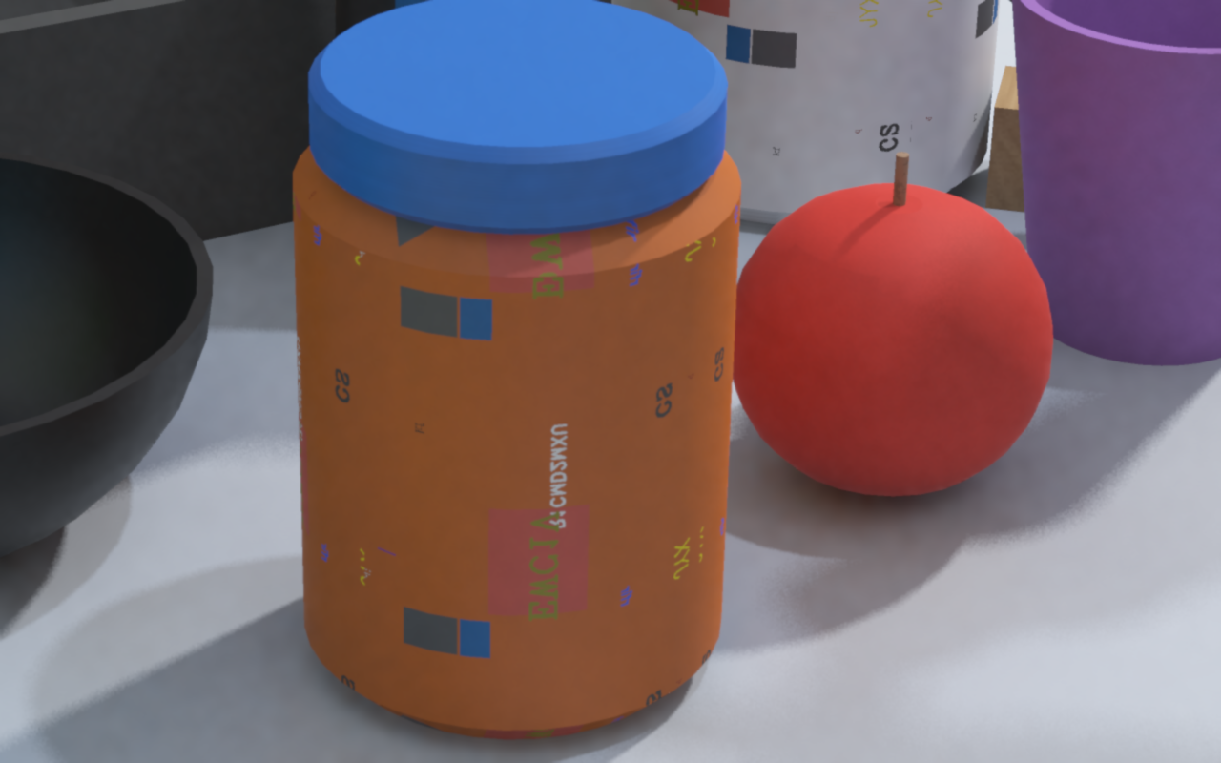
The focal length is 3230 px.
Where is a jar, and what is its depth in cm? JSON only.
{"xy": [514, 361], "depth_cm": 51.3}
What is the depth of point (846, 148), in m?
0.723
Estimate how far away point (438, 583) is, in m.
0.535
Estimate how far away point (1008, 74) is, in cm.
75.4
